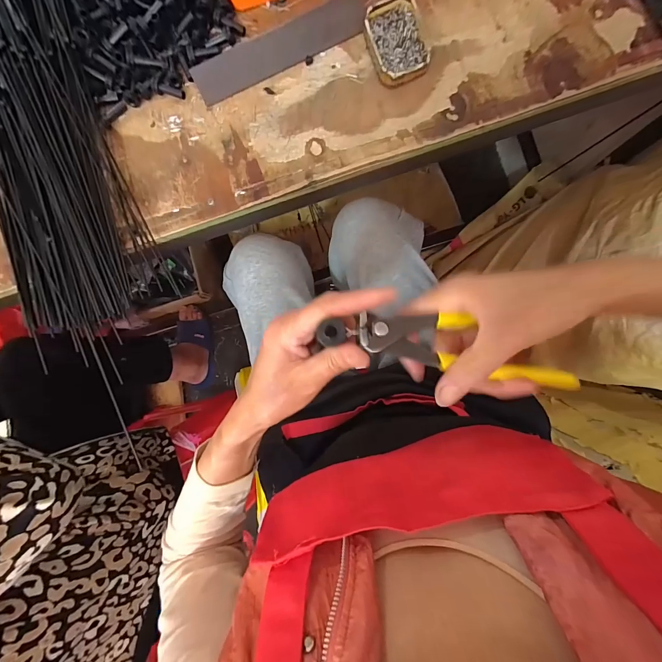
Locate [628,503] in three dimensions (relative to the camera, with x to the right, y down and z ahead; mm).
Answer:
(174, 101, 186)

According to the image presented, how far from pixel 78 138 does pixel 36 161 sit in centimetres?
5.7

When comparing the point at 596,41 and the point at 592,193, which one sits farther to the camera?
the point at 592,193

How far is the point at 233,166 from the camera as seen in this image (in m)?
0.40

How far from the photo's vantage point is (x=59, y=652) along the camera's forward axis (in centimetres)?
41.8

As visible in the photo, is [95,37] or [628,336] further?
[628,336]

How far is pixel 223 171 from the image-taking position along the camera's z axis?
40.2 cm

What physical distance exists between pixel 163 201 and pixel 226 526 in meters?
0.40

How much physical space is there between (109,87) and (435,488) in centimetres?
58.0

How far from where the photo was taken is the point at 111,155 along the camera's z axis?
401mm

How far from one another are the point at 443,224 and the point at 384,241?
28.23 inches

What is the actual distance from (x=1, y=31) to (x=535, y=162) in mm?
1069

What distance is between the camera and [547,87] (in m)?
0.36

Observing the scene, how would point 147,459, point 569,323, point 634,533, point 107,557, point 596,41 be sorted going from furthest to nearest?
point 147,459
point 107,557
point 596,41
point 569,323
point 634,533

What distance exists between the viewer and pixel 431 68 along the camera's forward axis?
0.38 meters

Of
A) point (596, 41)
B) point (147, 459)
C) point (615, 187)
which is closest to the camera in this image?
point (596, 41)

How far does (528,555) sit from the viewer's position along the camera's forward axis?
0.18 meters

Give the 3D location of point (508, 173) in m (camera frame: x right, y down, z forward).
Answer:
(0.568, -0.505, 1.020)

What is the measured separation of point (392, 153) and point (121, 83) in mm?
348

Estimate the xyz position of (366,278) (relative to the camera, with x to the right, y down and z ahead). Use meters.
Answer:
(0.052, -0.077, 0.465)

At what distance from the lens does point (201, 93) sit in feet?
1.31

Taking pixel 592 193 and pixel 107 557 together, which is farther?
pixel 592 193

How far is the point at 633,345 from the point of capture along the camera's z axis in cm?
51.7
